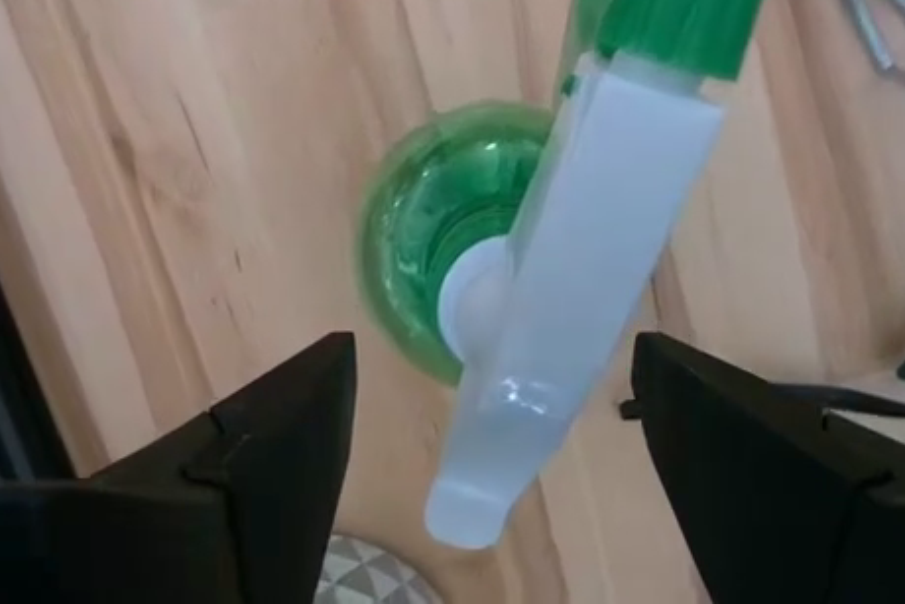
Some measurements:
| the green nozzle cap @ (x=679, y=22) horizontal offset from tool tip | 14 millimetres to the right |
